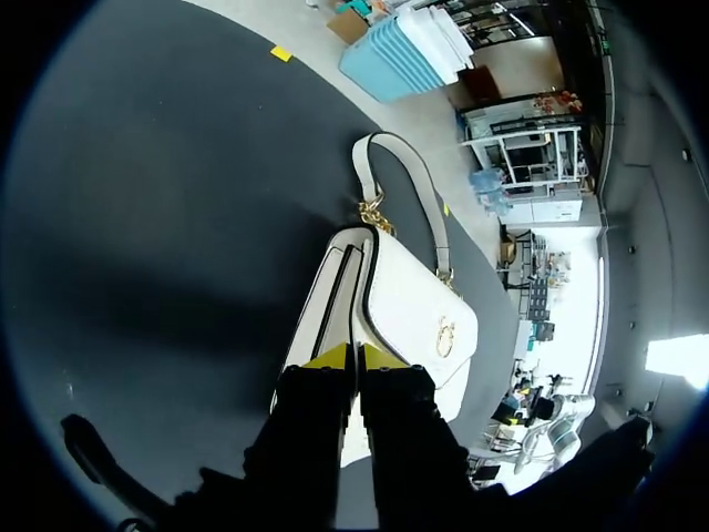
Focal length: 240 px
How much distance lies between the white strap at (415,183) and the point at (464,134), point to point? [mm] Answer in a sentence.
The real-world distance between the white strap at (415,183) and the point at (464,134) is approximately 3627mm.
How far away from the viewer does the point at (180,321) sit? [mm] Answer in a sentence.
Relative to the camera, the point at (180,321) sits at a depth of 91mm.
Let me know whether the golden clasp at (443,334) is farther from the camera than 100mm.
yes
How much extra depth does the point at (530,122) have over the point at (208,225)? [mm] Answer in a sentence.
From the camera, the point at (530,122) is more distant than the point at (208,225) by 1940mm.
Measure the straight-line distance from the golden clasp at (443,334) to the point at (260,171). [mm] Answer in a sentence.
As the crow flies, the golden clasp at (443,334) to the point at (260,171) is 175mm.
